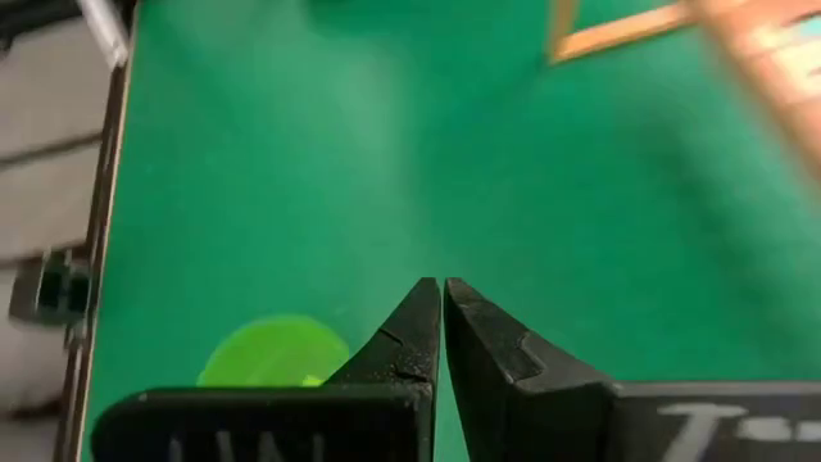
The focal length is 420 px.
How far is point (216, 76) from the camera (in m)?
0.492
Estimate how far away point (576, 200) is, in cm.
34.0
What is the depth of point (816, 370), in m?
0.263
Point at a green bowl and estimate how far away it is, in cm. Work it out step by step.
Location: (284, 352)
Edge pixels: (215, 352), (348, 349)
Size in pixels = √((348 - 215)² + (352 - 349)²) = 133 px
Real size ≈ 9.5 cm
Depth = focal length × real size / size in pixels = 420 × 9.5 / 133 = 30.0 cm
